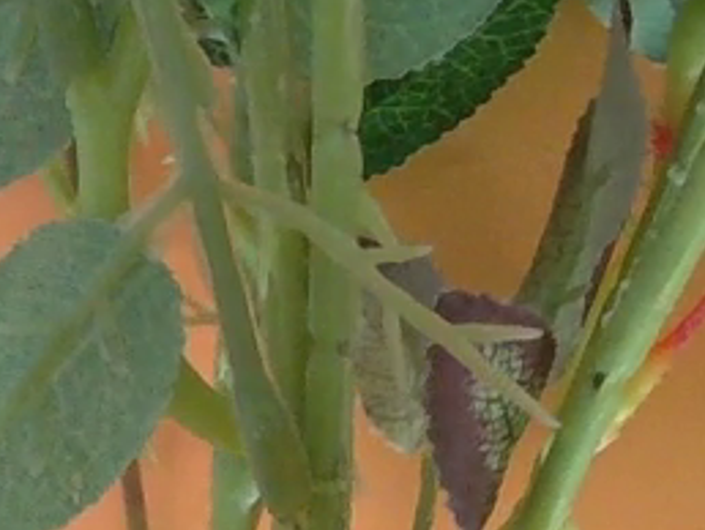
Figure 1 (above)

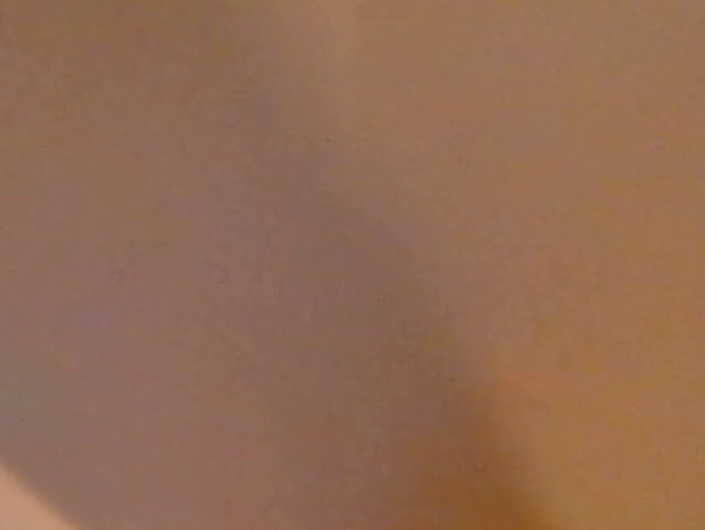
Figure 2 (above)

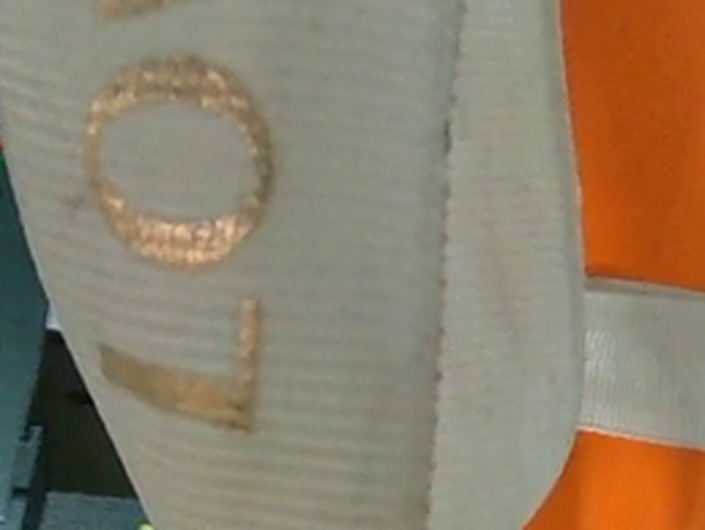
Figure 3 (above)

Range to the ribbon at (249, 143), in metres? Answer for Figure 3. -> 0.050
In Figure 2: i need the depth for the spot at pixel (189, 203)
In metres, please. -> 0.078
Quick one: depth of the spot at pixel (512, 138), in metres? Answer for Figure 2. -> 0.064
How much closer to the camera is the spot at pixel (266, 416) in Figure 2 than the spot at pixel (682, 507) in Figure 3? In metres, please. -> 0.098
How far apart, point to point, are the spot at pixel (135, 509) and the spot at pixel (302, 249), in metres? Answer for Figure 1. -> 0.092
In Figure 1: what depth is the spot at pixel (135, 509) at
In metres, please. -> 0.166
